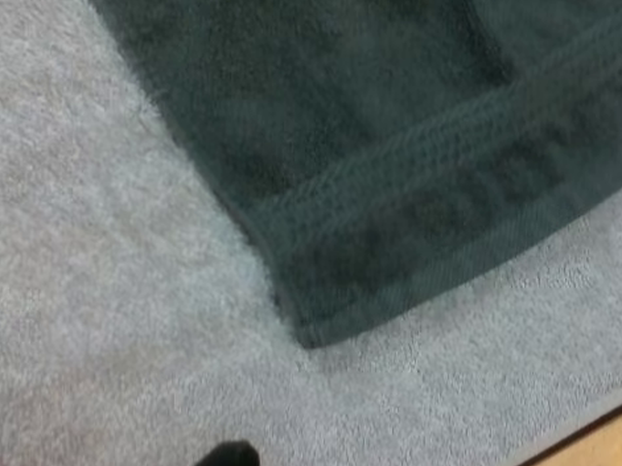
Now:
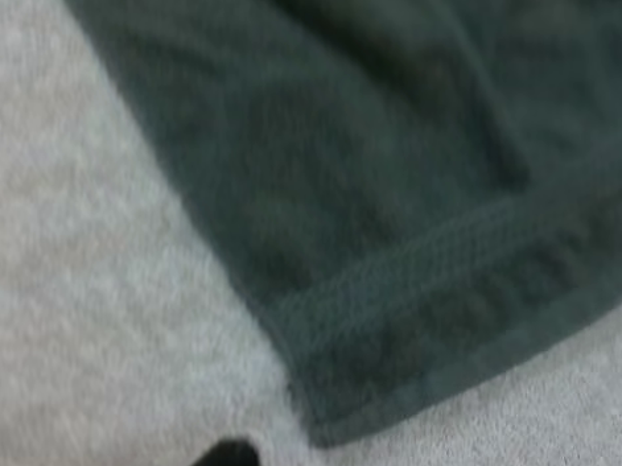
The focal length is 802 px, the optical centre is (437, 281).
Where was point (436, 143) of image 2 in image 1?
[417, 36]
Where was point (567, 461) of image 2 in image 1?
[564, 349]
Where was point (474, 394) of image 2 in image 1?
[469, 288]
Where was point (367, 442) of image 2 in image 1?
[365, 339]
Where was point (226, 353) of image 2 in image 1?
[217, 256]
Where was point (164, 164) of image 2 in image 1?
[140, 69]
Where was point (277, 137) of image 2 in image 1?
[254, 37]
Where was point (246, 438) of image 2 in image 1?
[243, 338]
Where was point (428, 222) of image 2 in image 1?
[413, 118]
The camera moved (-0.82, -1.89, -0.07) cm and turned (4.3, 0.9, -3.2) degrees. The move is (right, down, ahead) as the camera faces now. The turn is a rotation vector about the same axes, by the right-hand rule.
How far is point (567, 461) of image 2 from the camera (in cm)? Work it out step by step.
In image 1: (564, 349)
Lens distortion: small
Corrected for the turn = (564, 349) rotated by (-4.3, -0.9, 3.2) degrees = (547, 417)
Shift in y = 417 - 461 = -44 px
Pixels from centre = 417 - 281 = 136 px
Depth = (focal length * move down - pixels from centre * move ahead) / shift = (802 * (-1.89) - 136 * (-0.07)) / (-44) = (-1515.78 - (-9.52)) / (-44) = -1506.26 / (-44) = 34.2 cm
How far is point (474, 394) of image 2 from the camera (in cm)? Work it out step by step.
In image 1: (469, 288)
Lens distortion: small
Corrected for the turn = (469, 288) rotated by (-4.3, -0.9, 3.2) degrees = (454, 350)
Shift in y = 350 - 394 = -44 px
Pixels from centre = 350 - 281 = 69 px
Depth = (focal length * move down - pixels from centre * move ahead) / shift = (802 * (-1.89) - 69 * (-0.07)) / (-44) = (-1515.78 - (-4.83)) / (-44) = -1510.95 / (-44) = 34.3 cm
